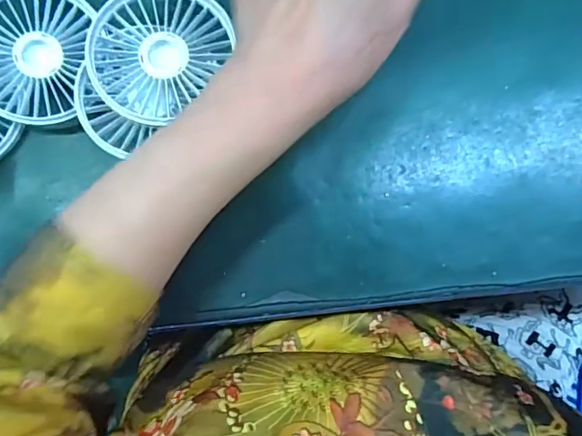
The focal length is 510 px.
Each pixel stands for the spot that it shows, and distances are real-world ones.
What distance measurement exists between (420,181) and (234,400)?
17.2 centimetres

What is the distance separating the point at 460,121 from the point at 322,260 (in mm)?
117

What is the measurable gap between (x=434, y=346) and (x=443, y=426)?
0.105 metres

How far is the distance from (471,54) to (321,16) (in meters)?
0.131

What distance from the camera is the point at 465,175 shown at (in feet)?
1.025

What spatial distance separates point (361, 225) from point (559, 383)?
0.317 meters

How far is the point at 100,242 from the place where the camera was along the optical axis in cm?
23.1

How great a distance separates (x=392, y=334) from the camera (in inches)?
13.35

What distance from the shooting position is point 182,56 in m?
0.305

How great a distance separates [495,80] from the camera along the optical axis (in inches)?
12.36

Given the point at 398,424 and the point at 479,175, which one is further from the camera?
the point at 479,175

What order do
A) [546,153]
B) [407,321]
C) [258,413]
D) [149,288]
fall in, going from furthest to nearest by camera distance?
[407,321] → [546,153] → [149,288] → [258,413]

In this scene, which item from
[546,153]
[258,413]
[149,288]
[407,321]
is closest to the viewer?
[258,413]

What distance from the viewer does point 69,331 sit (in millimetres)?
230

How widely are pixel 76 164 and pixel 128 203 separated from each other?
11.2cm

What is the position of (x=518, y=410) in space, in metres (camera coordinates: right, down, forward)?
(0.101, 0.087, 0.232)

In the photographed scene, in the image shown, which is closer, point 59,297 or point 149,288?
point 59,297

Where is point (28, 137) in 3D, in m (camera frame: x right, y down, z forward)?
(-0.174, -0.052, 0.324)

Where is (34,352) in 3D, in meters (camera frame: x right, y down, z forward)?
(-0.120, 0.063, 0.223)

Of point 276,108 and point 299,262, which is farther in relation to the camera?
point 299,262

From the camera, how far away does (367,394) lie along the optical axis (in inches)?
9.09

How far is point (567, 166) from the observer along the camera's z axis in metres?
0.310

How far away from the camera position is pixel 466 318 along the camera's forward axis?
520 mm
